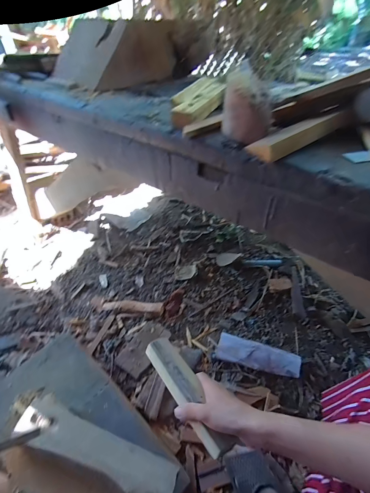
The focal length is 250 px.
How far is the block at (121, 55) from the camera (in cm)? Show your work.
Opposite edges: (57, 58), (175, 61)
Actual size ~ 38.6 cm
Size in pixels = sqrt((175 - 57)**2 + (61 - 58)**2) = 118 px
Distance from the camera = focal length * actual size / size in pixels = 250 * 38.6 / 118 = 81.8 cm
